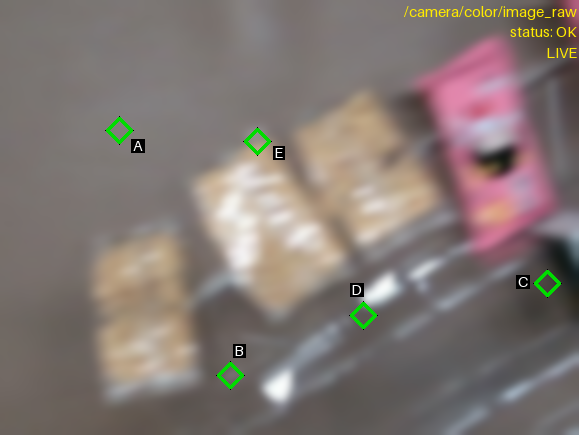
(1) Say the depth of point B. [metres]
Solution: 0.512 m.
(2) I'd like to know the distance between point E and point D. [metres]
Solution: 0.148 m.
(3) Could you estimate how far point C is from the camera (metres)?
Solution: 0.517 m.
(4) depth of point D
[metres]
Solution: 0.513 m.
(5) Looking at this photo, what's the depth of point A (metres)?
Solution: 0.501 m.
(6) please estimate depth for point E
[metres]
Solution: 0.502 m.
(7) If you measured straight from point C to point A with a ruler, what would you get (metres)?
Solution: 0.328 m.
